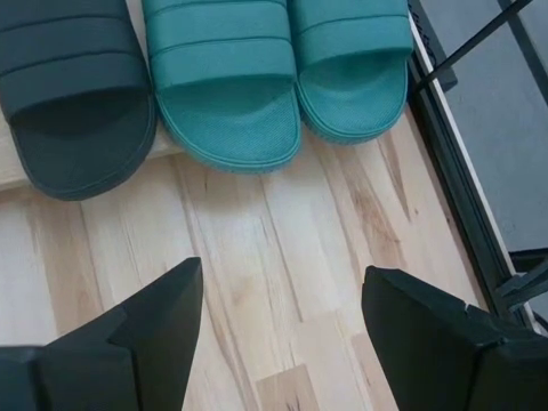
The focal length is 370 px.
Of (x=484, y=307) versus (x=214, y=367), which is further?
(x=484, y=307)

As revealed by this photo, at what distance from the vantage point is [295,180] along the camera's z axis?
337mm

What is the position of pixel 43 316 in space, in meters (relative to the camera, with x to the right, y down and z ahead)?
(-0.171, 0.083, 0.262)

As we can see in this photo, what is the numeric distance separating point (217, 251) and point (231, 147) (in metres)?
0.09

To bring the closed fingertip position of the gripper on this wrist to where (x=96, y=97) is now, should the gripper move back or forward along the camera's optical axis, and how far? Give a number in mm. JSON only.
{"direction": "forward", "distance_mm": 116}

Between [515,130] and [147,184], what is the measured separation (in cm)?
166.4

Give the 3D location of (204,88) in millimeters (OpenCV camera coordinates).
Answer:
(-47, -79, 249)

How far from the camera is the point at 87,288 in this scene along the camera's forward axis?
27.4 centimetres

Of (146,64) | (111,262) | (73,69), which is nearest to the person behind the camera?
(73,69)

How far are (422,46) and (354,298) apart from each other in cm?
27.3

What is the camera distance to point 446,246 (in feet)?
1.18

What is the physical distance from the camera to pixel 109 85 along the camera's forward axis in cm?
22.2

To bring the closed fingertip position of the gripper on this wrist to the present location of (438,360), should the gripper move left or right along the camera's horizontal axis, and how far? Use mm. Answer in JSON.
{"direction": "right", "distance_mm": 29}

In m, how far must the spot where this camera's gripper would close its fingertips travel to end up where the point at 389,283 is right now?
0.03

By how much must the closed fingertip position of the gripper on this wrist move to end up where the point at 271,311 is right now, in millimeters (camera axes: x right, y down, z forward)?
(-5, 68, 196)

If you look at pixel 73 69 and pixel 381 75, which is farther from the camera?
pixel 381 75

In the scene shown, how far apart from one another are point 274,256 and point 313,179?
79 mm

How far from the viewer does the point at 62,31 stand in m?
0.21

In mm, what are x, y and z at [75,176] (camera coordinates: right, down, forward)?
(-125, -18, 225)

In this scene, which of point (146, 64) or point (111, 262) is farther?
point (111, 262)

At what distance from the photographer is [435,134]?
1.198 ft

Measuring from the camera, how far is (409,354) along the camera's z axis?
0.08 meters

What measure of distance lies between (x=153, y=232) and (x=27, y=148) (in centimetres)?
10.9

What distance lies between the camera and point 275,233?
0.32 m

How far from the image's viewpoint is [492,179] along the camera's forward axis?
1.46 meters

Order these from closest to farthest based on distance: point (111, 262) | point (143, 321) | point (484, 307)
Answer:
point (143, 321) < point (111, 262) < point (484, 307)

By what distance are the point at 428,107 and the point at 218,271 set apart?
0.25 m
